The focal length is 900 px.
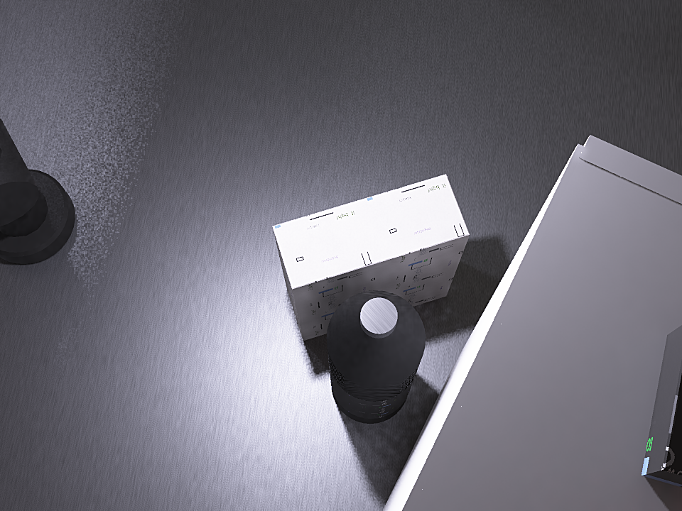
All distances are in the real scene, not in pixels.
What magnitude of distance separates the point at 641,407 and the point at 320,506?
620 mm

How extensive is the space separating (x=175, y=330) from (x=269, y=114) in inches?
11.62

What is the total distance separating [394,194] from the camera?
86.0cm

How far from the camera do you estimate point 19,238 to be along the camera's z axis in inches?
40.92

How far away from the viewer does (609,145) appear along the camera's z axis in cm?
45.4

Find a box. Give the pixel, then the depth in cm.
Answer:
[372, 250], 84.2 cm

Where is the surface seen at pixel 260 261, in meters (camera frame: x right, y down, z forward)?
(-0.096, 0.007, 1.065)

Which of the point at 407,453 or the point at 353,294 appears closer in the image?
the point at 353,294

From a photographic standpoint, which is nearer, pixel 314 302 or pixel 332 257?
pixel 332 257

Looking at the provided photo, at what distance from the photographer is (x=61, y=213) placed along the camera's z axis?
1049mm

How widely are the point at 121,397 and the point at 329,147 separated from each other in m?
0.387

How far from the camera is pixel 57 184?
1.063 m

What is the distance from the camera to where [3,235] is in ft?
3.414

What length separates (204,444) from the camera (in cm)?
99.8

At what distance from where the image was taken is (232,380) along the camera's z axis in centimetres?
102.1

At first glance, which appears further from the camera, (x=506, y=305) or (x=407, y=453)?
(x=407, y=453)

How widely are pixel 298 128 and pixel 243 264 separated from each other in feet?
0.616

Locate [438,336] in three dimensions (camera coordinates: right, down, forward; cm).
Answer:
(11.2, 9.3, 103.5)
